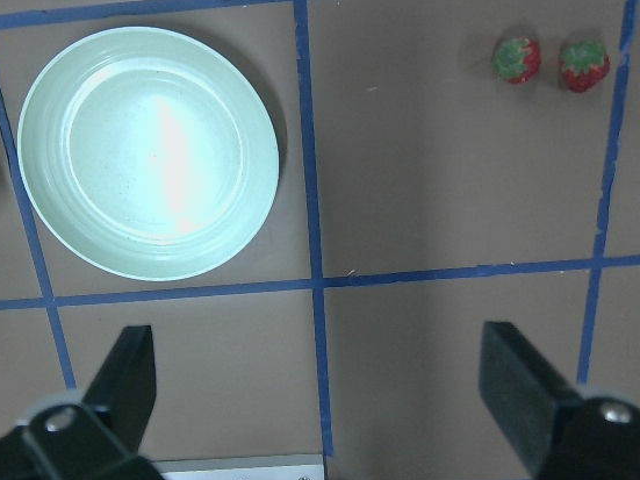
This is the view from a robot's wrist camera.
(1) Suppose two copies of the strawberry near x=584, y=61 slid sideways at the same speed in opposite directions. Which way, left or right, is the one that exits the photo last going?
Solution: left
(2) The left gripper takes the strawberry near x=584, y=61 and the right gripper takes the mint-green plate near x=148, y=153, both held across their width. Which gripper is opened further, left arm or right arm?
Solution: right arm
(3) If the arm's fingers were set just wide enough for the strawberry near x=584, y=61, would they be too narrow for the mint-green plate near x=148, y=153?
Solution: yes
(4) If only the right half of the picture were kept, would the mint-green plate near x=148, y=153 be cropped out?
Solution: yes
